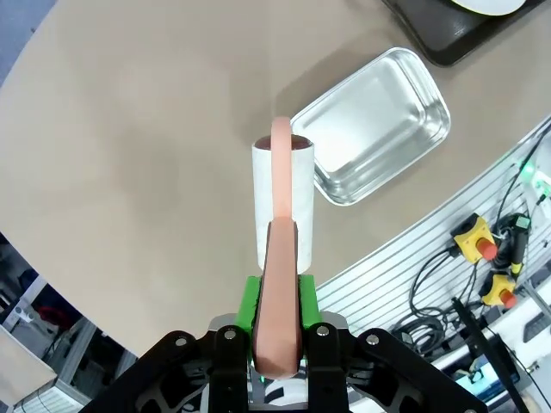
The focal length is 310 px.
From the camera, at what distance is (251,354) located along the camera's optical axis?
10.8 cm

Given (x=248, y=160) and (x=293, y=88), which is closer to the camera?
(x=293, y=88)

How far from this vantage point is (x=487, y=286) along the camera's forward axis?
69.2cm

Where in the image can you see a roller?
(283, 194)

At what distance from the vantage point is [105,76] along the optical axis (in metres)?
0.344

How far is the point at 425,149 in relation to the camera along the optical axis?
341 millimetres

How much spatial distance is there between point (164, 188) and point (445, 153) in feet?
1.320

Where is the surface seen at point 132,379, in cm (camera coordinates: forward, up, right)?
(8.0, -5.2, -4.4)

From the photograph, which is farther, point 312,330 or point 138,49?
point 138,49

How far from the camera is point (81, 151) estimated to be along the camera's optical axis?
0.387 metres

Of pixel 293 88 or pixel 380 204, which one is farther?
pixel 380 204

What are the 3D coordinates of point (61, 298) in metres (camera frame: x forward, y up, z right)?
(1.520, -0.525, -1.277)

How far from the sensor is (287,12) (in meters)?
0.322

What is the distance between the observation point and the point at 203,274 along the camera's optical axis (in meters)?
0.479

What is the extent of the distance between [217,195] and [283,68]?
0.623ft

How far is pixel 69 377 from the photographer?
104.7cm

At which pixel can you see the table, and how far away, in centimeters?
(130, 128), 37.8 centimeters

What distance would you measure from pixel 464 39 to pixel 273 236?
1.259ft

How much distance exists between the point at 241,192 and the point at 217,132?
88 mm
